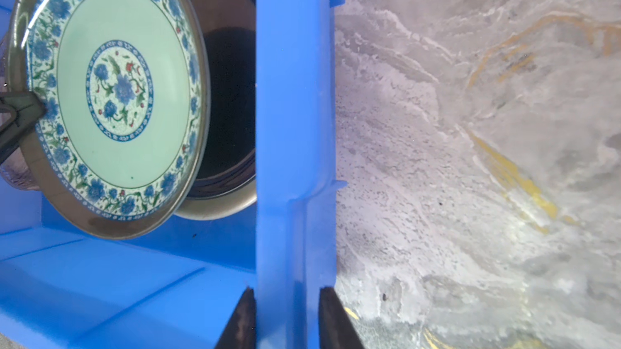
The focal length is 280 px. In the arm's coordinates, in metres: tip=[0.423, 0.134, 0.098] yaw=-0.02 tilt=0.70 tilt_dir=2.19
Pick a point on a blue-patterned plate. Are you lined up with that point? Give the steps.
Blue-patterned plate: pixel (105, 49)
Going straight down, the gripper lands at: (282, 304)
Error right in the image ≈ -0.123 m
Error up in the image ≈ 0.110 m
Image right, in the arm's axes = (cos(yaw), sin(yaw)) = (cos(-0.02), sin(-0.02)) = (1.000, -0.020)
Image up, in the arm's axes = (-sin(yaw), cos(yaw)) = (0.020, 1.000)
Move = error right × image right + error up × image up = -0.123 × (1.000, -0.020) + 0.110 × (0.020, 1.000) = (-0.121, 0.112) m
Goal = tip + move = (0.423, 0.134) + (-0.121, 0.112) = (0.302, 0.246) m
Distance to move = √((-0.121)² + 0.112²) = 0.165 m
Lined up (within 0.02 m)? 0.165 ≥ 0.02, so no
